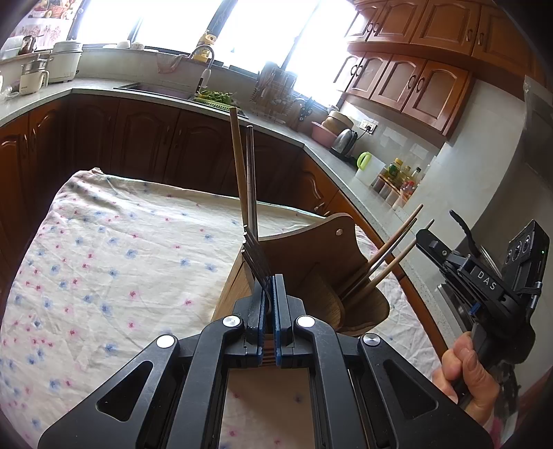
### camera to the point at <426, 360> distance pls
Approximately 30.4 cm.

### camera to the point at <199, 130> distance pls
It's about 101.0 cm away.

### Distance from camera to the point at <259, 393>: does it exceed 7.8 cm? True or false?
true

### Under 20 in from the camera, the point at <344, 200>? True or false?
false

